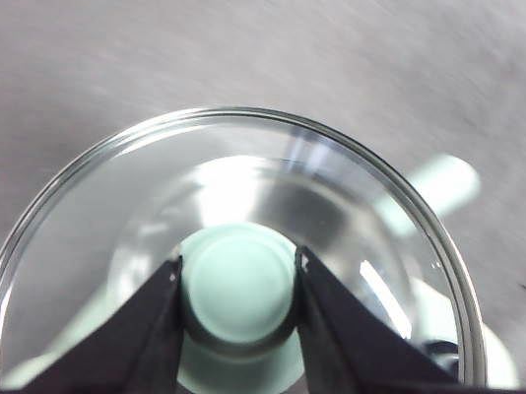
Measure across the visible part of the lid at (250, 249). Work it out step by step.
True size: about 15.2 cm
Edge pixels: (2, 249), (455, 249)
Apparent size = 455 - 2 = 453 px
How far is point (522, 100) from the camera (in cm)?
46.8
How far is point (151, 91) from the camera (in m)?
0.452
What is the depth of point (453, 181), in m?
0.290
